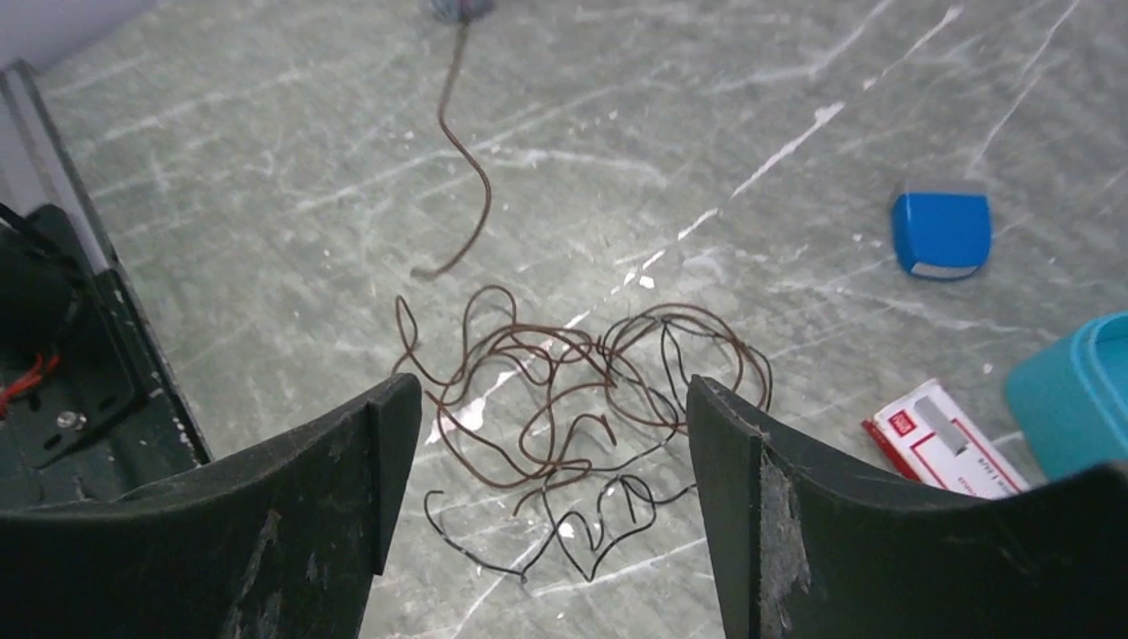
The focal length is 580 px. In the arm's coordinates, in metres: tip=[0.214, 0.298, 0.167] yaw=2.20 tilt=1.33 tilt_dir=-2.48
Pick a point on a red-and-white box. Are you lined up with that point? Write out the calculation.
Red-and-white box: at (947, 434)
Going straight down, the gripper lands at: (606, 490)
Offset right in the image ≈ 0.160 m
Offset up in the image ≈ 0.019 m
Image right, in the arm's axes = (cos(yaw), sin(yaw)) = (cos(2.20), sin(2.20)) = (-0.589, 0.808)
Image up, in the arm's axes = (-sin(yaw), cos(yaw)) = (-0.808, -0.589)
Move = offset right × image right + offset up × image up = 0.160 × (-0.589, 0.808) + 0.019 × (-0.808, -0.589) = (-0.110, 0.118) m
Goal = tip + move = (0.214, 0.298) + (-0.110, 0.118) = (0.104, 0.416) m
Distance to move = √((-0.110)² + 0.118²) = 0.161 m
Lined up (within 0.02 m)? 0.161 ≥ 0.02, so no
